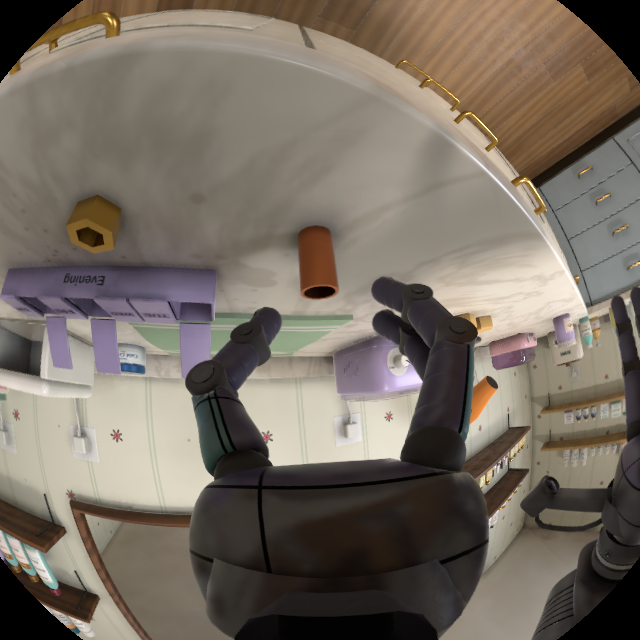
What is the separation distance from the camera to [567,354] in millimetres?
776

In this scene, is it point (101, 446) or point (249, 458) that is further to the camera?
point (101, 446)

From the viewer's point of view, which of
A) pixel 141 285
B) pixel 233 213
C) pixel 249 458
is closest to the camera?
pixel 249 458

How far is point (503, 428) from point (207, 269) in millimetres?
1428

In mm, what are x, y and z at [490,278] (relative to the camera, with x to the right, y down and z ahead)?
(169, -41, 194)

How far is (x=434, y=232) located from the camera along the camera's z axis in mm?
125

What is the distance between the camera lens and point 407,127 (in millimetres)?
61

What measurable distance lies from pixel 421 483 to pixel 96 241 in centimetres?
14.9

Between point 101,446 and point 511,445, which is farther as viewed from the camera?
point 511,445

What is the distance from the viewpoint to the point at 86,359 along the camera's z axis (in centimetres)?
27.6

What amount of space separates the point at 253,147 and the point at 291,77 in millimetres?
30

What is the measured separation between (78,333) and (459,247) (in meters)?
0.497

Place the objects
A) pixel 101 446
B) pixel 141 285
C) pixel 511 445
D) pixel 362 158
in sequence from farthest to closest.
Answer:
pixel 511 445, pixel 101 446, pixel 141 285, pixel 362 158

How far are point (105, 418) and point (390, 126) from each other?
25.55 inches

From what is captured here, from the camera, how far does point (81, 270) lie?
10.3cm

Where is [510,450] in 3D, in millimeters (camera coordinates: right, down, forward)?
(829, 568, 700)

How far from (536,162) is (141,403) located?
184.1cm

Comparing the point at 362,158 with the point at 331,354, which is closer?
the point at 362,158

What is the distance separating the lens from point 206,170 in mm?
73

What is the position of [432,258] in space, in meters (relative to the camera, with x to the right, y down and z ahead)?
(0.081, -0.044, 0.156)

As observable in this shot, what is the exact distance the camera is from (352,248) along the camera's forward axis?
0.141 metres

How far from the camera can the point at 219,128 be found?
0.185ft

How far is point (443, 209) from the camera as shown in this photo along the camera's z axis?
0.105 meters
